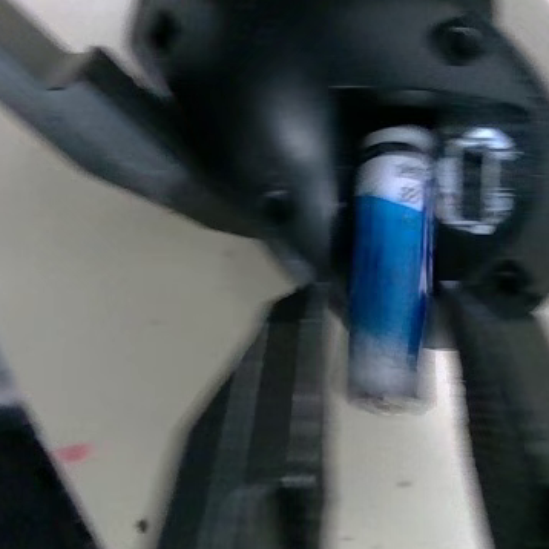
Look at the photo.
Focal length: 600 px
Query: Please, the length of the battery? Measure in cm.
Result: 4.0 centimetres
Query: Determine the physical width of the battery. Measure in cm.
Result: 1.3 centimetres
